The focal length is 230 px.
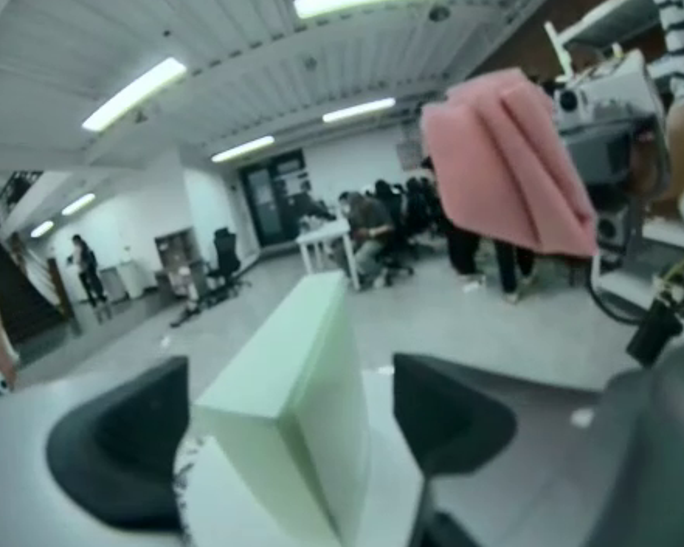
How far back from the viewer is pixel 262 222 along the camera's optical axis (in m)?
4.84

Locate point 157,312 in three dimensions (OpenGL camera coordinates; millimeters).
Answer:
(-3006, -743, -3125)

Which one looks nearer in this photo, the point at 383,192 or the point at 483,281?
the point at 483,281

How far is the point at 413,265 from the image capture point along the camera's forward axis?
3.10m

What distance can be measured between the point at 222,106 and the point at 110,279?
12.517 feet

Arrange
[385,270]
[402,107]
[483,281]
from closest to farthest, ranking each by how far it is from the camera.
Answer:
[483,281]
[385,270]
[402,107]

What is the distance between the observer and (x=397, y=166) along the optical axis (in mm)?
4875

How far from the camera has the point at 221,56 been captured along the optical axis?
1498 mm

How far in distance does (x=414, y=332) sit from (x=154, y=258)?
4.22 meters

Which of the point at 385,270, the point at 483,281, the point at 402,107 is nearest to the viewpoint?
the point at 483,281

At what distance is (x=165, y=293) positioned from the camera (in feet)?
10.93

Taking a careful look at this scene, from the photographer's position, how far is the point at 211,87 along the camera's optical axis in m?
1.68

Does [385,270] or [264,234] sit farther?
[264,234]

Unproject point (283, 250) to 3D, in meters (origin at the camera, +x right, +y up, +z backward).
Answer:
(-1.363, 0.533, -5.281)

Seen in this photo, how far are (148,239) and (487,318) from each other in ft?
16.01

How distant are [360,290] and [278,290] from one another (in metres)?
1.24

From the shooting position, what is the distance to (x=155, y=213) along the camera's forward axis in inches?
122.78

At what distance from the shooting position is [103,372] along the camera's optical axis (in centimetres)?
159.8

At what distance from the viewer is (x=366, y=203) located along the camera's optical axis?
2.60m

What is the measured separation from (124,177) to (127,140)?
1267 millimetres

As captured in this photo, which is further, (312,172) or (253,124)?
(312,172)

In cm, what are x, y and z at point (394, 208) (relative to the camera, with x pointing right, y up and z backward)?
(67.3, 79.6, -285.7)

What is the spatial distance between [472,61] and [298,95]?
2557 millimetres
